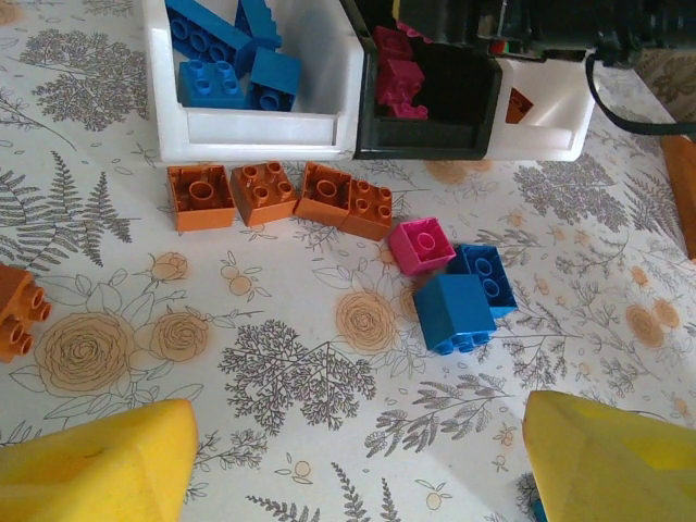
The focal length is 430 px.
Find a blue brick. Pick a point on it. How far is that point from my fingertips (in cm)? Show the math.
Where the fingertips would meet: at (359, 416), depth ≈ 9.4 cm
Blue brick: at (452, 309), depth ≈ 24.9 cm
Ahead = object depth − fingertip depth = 24.9 − 9.4 = 15.5 cm
Right of the fingertips ≈ 5.8 cm
Down from the fingertips ≈ -0.6 cm
Straight-line distance = √(ahead² + right² + down²) = √(15.5² + 5.8² + (-0.6)²) = 16.6 cm
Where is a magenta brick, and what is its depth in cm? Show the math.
Location: (421, 249)
Opposite edges: (395, 258), (444, 234)
Span in pixels = √((444 − 395)² + (258 − 234)²) = 55 px
Real span ≈ 3.7 cm
Distance from the camera = focal length × real span / span in pixels = 430 × 3.7 / 55 = 28.9 cm
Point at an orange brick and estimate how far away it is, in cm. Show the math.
Location: (262, 187)
Opposite edges: (257, 165), (271, 221)
Span in pixels = √((271 − 257)² + (221 − 165)²) = 58 px
Real span ≈ 3.6 cm
Distance from the camera = focal length × real span / span in pixels = 430 × 3.6 / 58 = 26.7 cm
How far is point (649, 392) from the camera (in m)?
0.32
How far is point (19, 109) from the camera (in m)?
0.24
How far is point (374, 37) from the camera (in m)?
0.38
